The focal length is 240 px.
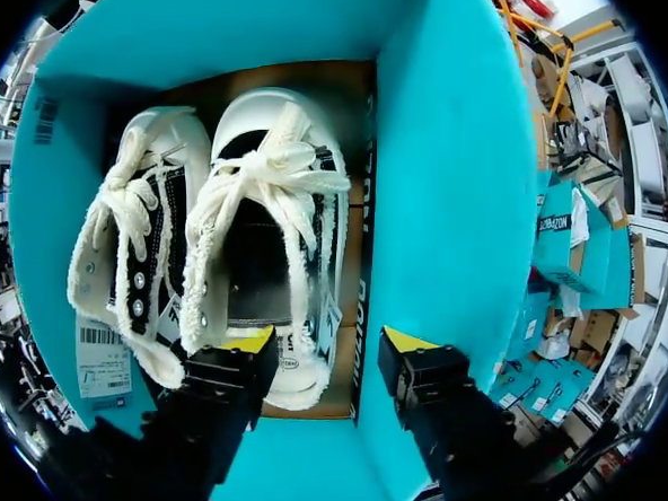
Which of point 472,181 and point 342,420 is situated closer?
point 472,181

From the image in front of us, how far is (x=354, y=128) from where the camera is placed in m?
0.177

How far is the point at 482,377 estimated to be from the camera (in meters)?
0.063

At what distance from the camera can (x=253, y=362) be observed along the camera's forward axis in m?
0.074

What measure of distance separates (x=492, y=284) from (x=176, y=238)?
0.607 ft

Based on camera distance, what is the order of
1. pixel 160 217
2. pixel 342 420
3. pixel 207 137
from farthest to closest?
pixel 342 420 → pixel 207 137 → pixel 160 217

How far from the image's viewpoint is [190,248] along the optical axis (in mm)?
113

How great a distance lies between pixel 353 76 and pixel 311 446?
37.2 cm

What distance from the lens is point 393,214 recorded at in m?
0.140

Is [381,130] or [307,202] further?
[381,130]

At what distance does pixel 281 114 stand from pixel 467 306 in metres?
0.136

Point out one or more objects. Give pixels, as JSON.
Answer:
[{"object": "shoe", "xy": [267, 237]}]

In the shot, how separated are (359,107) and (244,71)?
0.374ft

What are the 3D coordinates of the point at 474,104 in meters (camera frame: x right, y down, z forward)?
(0.050, -0.051, 0.061)

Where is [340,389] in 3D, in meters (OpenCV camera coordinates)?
(0.007, 0.152, 0.228)

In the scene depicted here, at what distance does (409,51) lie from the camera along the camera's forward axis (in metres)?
0.095

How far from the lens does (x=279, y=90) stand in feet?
0.409

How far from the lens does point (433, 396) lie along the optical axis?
60 millimetres
